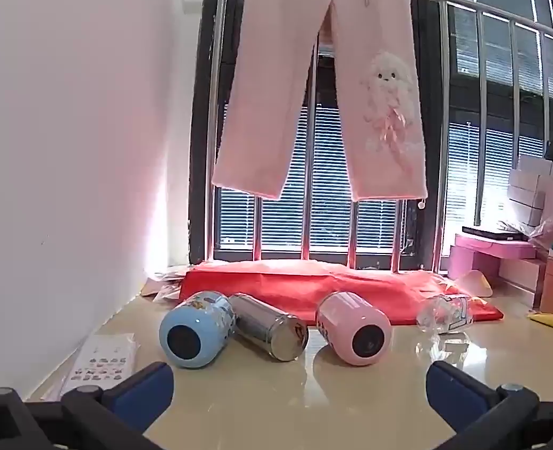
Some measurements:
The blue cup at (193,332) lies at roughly 0.465 m from the camera.
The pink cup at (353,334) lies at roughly 0.494 m from the camera.
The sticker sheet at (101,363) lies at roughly 0.467 m from the camera.
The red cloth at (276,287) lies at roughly 0.807 m from the camera.
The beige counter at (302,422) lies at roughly 0.367 m from the camera.
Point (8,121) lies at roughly 0.341 m from the camera.
